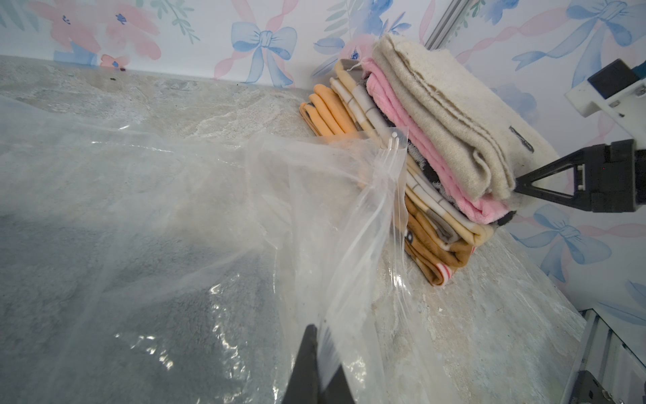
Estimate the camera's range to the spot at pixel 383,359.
0.272 meters
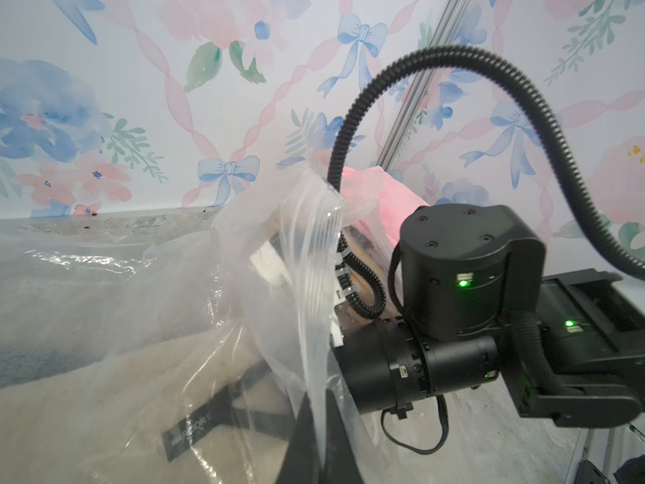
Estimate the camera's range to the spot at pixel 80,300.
0.357 meters
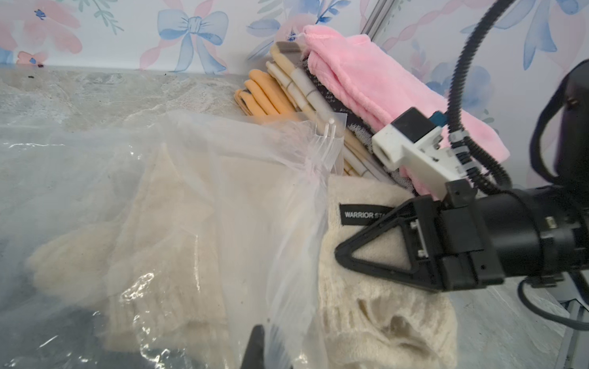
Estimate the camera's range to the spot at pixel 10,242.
0.221 meters
